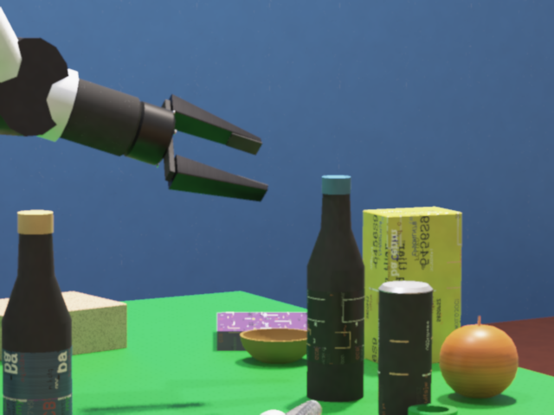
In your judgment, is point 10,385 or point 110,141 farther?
point 110,141

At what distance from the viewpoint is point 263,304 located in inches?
99.54

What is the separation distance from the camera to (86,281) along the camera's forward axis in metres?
5.576

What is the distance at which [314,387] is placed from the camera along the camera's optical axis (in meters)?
1.915

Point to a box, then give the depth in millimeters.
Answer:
(414, 258), 2092 millimeters

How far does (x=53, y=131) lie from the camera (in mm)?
1843

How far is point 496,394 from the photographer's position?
1915mm

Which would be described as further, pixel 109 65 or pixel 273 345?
pixel 109 65

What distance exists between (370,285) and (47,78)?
0.497 meters

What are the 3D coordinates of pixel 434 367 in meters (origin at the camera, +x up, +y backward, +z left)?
(-0.181, -2.095, -0.179)

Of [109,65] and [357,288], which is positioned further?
[109,65]

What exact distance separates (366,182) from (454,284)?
3.942 m

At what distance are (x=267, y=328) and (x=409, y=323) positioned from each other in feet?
1.287

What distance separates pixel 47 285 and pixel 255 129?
4265 millimetres

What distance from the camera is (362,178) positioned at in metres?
6.043

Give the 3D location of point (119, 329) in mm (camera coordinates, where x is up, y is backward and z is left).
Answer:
(-145, -2197, 187)

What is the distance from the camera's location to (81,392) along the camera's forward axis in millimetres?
1952

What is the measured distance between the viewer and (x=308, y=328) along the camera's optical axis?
1.919 meters

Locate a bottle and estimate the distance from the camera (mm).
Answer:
(36, 328), 1559 mm
